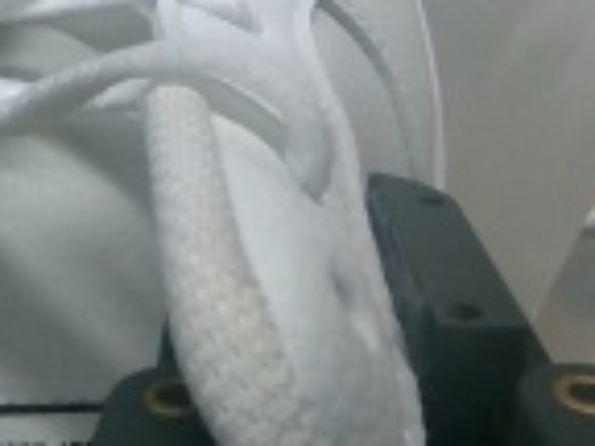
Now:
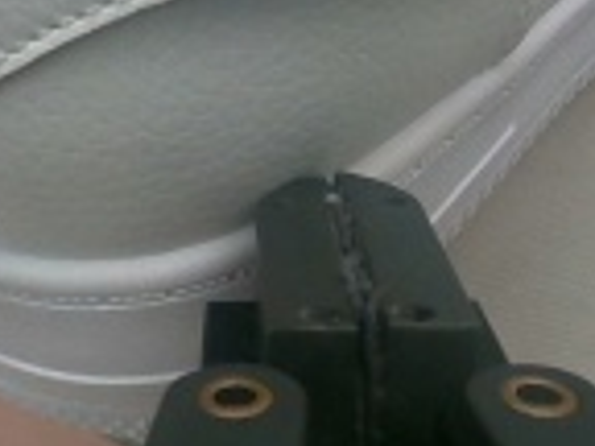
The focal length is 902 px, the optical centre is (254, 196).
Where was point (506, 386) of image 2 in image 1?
on the gripper
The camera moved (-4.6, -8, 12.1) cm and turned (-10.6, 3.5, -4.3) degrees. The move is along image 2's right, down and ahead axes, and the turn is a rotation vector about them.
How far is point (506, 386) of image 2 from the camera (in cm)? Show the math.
Same point in image 1: it moves with the camera, so can't triangulate
Depth ≈ 7.0 cm
